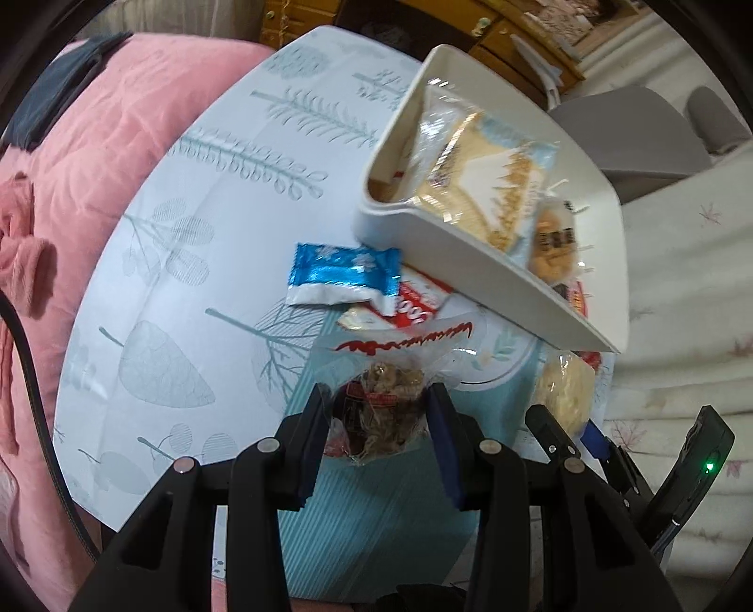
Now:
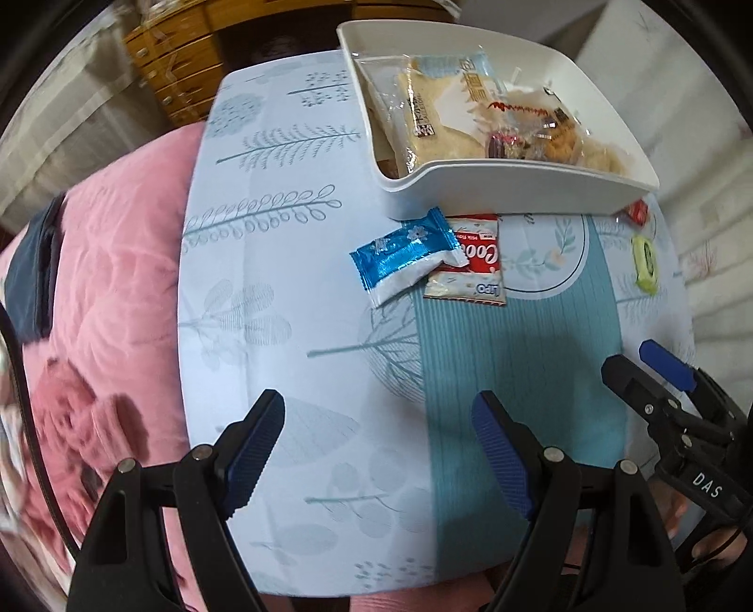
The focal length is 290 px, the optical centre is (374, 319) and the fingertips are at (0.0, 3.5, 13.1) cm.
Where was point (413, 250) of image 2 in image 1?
[349, 274]
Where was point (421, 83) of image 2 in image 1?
[471, 138]
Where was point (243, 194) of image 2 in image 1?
[250, 135]
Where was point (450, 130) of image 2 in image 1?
[464, 193]
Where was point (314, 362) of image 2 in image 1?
[208, 320]
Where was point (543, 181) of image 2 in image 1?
[514, 287]
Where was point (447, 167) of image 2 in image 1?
[424, 219]
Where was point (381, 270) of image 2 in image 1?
[312, 275]
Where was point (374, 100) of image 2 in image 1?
[418, 130]
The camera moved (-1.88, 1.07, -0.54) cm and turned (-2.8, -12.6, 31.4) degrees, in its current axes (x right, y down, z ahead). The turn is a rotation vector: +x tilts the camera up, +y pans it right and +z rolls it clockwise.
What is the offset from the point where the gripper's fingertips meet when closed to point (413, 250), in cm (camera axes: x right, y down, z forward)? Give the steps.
In image 1: (349, 274)
Lens distortion: small
With the camera's turn undone = (349, 274) rotated by (2.8, 12.6, -31.4) degrees = (386, 263)
Shift in x = 386 - 413 = -27 px
Pixels from centre = 386 - 374 = 12 px
Depth = (focal length · move right - pixels from centre · move ahead) / shift = (290 · (-1.88) - 12 · (-0.54)) / (-27) = (-545.2 - (-6.48)) / (-27) = -538.72 / (-27) = 20.0 cm
Right of the camera = (x - centre x) · depth / focal length = (413 - 374) · 20.0 / 290 = 2.7 cm
Down from the camera = (y - centre y) · depth / focal length = (250 - 319) · 20.0 / 290 = -4.8 cm
From the fingertips = (right, down, depth) - fingertips = (2.7, -4.8, 20.0) - (0.0, 3.5, 13.1) = (2.7, -8.3, 6.9) cm
Between the fingers? no
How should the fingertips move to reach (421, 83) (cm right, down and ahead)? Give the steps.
In image 1: (471, 138)
Lens distortion: too large to triangulate
Depth ≈ 18.1 cm
Right of the camera ≈ 3.9 cm
Down from the camera ≈ -19.8 cm
From the fingertips = (right, down, depth) - fingertips = (3.9, -19.8, 18.1) - (0.0, 3.5, 13.1) = (3.9, -23.3, 5.0) cm
Between the fingers? no
